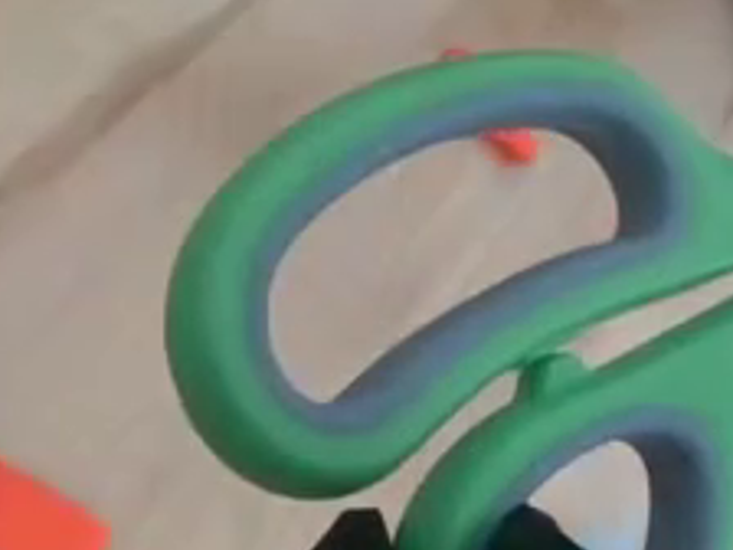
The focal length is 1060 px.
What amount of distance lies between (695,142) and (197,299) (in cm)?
6.8

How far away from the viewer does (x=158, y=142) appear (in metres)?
0.30

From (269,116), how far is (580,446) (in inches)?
9.44

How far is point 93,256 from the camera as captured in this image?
280mm

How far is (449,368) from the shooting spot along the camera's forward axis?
0.336 ft

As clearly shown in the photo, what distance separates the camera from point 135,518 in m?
0.27

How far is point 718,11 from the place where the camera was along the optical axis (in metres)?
0.56

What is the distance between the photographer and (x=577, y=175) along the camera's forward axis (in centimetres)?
44.2

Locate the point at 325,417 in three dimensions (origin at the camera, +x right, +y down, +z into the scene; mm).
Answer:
(-4, 13, 95)

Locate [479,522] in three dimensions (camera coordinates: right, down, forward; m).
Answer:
(0.011, 0.023, 0.099)

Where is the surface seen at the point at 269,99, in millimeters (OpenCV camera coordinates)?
(-31, -54, 335)

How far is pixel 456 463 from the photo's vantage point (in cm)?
10.2

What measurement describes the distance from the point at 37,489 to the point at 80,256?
0.06 m

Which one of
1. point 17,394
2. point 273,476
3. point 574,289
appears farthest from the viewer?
point 17,394

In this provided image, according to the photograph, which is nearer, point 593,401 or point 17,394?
point 593,401

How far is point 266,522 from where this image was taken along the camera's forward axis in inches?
11.83

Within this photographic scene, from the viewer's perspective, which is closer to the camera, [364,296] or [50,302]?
[50,302]

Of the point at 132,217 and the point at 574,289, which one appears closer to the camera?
the point at 574,289

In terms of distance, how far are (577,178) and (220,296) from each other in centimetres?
36.5

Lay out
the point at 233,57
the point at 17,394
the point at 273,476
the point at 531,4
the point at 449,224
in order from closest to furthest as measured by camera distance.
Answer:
the point at 273,476, the point at 17,394, the point at 233,57, the point at 449,224, the point at 531,4

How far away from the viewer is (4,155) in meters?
0.27

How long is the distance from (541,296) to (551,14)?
363 millimetres
